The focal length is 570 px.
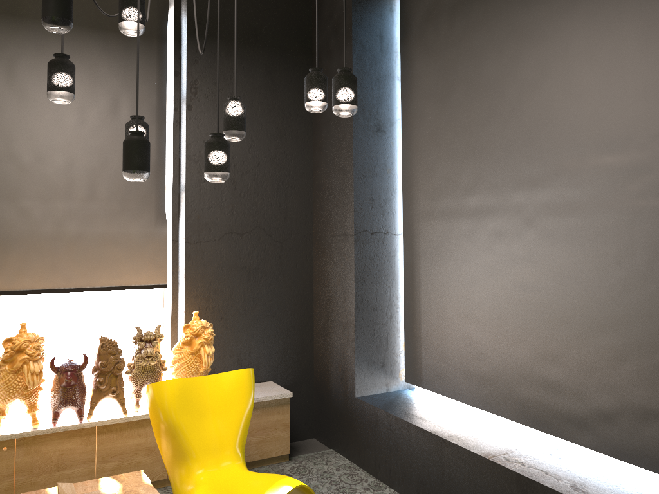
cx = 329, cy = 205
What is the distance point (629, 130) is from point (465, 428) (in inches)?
78.7

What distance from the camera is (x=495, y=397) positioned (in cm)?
359

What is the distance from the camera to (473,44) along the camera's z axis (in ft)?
12.6

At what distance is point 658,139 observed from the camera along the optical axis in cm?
270

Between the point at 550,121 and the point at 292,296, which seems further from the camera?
the point at 292,296

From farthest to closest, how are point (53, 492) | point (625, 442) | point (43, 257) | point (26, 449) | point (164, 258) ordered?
point (164, 258) > point (43, 257) > point (26, 449) > point (53, 492) > point (625, 442)

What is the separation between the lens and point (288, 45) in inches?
193

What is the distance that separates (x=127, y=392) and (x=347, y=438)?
1.68 m

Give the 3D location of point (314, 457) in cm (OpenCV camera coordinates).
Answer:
(-12, 193, 438)

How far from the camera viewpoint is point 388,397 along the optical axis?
13.9ft

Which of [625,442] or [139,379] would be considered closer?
[625,442]

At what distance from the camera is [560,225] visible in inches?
125

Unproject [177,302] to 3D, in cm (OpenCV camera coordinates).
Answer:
(-121, 77, 453)

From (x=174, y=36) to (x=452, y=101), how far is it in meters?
2.31

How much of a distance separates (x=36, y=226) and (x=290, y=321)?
207 cm

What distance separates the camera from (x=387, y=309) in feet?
14.5

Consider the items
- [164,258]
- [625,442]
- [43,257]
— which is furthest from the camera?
[164,258]

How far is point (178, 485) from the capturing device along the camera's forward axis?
314 centimetres

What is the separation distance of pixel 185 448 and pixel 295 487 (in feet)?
2.27

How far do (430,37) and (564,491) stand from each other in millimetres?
3050

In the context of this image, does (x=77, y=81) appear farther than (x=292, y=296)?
No

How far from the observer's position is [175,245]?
4.56m

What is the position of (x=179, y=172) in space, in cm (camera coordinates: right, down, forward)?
(-120, -27, 457)
